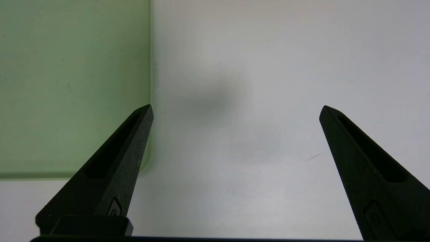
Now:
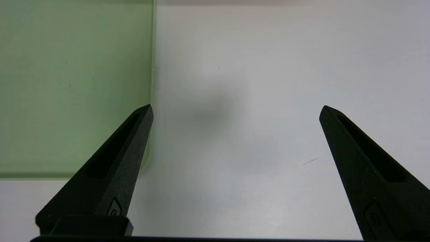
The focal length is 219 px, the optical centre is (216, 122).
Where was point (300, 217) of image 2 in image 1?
[301, 213]
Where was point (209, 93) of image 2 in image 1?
[209, 90]
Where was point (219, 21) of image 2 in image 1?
[219, 14]
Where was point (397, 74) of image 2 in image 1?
[402, 67]
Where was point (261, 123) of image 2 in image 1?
[263, 119]
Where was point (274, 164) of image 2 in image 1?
[276, 161]
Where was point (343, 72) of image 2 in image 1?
[347, 66]
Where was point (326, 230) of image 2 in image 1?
[327, 225]
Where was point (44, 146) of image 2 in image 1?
[44, 146]
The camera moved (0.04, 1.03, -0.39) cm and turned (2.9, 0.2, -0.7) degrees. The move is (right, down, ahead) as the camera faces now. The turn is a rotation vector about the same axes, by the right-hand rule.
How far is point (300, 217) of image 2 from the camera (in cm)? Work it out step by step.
Match in image 1: (301, 213)
Lens distortion: small
Without the rotation = (301, 213) rotated by (-2.9, -0.2, 0.7) degrees = (301, 227)
Parallax in y = 227 - 217 = 10 px
Pixels from centre = 227 - 122 = 105 px
Depth = (focal length * move down - pixels from centre * move ahead) / parallax = (219 * 1.03 - 105 * (-0.39)) / 10 = (225.57 - (-40.95)) / 10 = 266.52 / 10 = 26.7 cm
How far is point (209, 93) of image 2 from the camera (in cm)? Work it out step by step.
Match in image 1: (209, 90)
Lens distortion: small
Without the rotation = (209, 90) rotated by (-2.9, -0.2, 0.7) degrees = (209, 101)
Parallax in y = 101 - 93 = 8 px, too small to triangulate
Estimated depth ~ 28.0 cm
